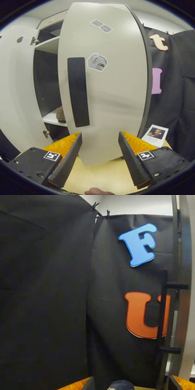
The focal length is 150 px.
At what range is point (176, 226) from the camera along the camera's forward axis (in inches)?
16.84

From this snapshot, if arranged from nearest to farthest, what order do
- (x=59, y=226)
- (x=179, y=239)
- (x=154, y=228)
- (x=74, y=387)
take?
(x=74, y=387)
(x=179, y=239)
(x=59, y=226)
(x=154, y=228)

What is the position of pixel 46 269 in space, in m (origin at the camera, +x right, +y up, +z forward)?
(-0.261, 0.137, 0.721)

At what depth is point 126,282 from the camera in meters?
1.019

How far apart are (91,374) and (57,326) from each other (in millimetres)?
580

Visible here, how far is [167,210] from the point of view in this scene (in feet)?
3.277

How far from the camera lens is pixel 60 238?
784 mm

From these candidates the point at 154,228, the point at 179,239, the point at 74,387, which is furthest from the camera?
the point at 154,228

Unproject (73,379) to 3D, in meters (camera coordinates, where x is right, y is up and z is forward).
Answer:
(-0.199, -0.622, 0.832)

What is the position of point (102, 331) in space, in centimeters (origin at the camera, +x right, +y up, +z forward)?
(2.9, -29.7, 100.1)

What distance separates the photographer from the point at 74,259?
0.913m

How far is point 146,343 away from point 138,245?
2.622 ft

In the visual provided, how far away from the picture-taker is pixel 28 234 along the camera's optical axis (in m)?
0.612

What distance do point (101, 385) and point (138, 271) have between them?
102.2 centimetres

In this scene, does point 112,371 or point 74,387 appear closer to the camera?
point 74,387

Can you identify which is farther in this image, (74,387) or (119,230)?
(119,230)

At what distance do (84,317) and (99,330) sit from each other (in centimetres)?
14.1

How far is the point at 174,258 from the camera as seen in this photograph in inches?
17.43

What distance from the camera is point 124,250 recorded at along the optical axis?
42.65 inches

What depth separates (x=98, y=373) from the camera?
0.995 metres

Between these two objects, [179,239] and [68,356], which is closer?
[179,239]

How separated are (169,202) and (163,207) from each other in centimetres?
10.4

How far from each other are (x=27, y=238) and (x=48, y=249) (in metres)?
0.141
